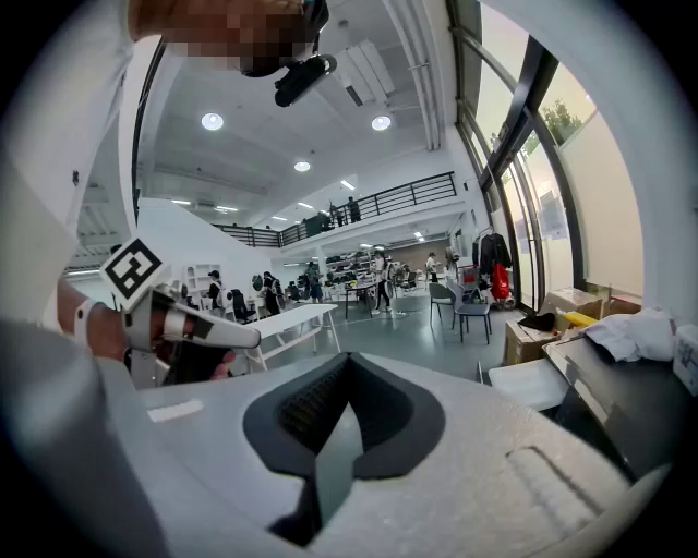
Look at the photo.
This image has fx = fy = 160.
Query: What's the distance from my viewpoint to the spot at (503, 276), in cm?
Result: 211 centimeters
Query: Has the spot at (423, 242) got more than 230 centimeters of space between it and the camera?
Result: yep
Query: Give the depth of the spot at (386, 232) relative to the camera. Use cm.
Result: 541 centimeters
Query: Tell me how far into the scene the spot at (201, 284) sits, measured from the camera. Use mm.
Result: 3670 millimeters
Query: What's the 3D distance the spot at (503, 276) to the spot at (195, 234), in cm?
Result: 698 centimeters
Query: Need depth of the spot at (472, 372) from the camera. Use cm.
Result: 123 centimeters
